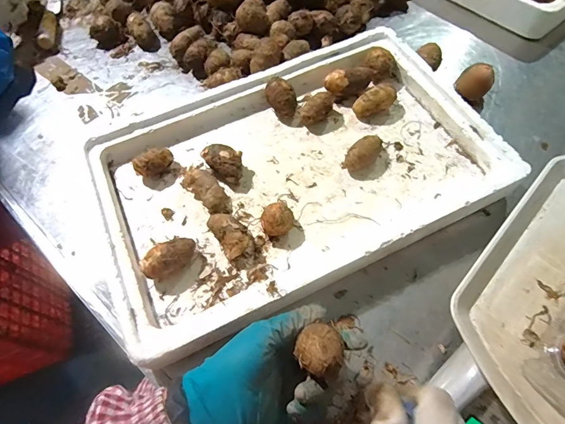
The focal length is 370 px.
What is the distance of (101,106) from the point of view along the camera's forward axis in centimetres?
55.8

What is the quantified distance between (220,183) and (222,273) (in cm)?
11.3

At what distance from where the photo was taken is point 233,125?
49.8 cm

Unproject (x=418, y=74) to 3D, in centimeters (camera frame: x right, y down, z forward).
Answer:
(18.5, -18.6, 49.6)

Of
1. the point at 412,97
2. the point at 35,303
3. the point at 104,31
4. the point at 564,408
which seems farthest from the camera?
the point at 35,303

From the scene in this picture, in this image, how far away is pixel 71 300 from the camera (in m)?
1.179

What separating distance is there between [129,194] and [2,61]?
0.337 m

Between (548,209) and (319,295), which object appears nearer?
(548,209)

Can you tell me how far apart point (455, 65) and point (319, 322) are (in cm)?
47.9

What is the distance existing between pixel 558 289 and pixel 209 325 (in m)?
0.287

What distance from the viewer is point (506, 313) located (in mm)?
270

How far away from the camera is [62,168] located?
19.90 inches

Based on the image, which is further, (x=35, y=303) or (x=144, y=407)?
(x=35, y=303)

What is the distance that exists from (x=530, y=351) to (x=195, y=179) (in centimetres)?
35.3

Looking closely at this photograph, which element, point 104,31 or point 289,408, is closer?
point 289,408

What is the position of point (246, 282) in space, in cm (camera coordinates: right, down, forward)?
(-3.8, 7.5, 39.0)

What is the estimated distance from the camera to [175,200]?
0.444 metres

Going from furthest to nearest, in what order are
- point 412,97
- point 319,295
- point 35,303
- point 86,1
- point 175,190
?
point 35,303 → point 86,1 → point 412,97 → point 175,190 → point 319,295

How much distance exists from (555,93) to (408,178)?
0.297 meters

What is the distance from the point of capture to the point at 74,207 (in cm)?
47.2

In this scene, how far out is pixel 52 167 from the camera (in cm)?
50.7

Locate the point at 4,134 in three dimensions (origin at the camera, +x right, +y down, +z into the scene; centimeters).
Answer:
(-41.2, -11.5, 54.2)

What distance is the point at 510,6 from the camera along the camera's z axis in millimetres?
578
